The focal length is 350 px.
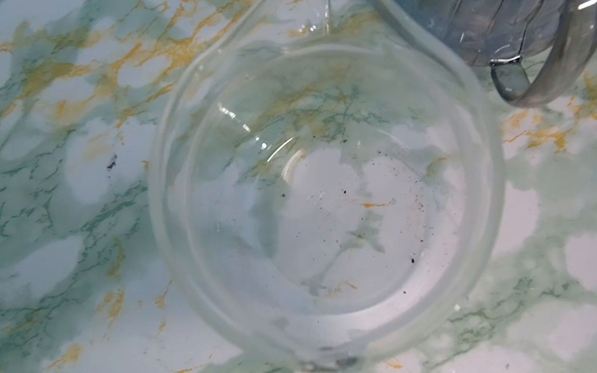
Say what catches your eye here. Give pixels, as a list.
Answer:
- clear carafe (326, 197)

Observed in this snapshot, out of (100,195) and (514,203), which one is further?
(100,195)

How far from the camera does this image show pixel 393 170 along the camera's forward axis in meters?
0.182

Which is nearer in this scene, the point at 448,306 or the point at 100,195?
the point at 448,306

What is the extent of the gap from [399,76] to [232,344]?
15.8cm

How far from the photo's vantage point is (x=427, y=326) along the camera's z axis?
16.7cm

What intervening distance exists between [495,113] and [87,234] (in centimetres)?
22.7

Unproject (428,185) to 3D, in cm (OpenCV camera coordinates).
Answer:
(6.9, -0.1, 17.8)

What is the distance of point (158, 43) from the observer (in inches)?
8.40

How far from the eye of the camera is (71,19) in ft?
0.736

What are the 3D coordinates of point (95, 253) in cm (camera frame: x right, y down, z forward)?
(-10.8, 3.4, 20.0)

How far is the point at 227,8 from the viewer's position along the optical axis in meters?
0.210

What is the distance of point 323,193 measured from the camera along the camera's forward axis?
186mm

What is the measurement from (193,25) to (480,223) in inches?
7.40

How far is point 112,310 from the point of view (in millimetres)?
194

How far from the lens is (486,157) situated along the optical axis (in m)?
0.175

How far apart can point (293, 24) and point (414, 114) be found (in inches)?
3.18

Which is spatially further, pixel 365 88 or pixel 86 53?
pixel 86 53
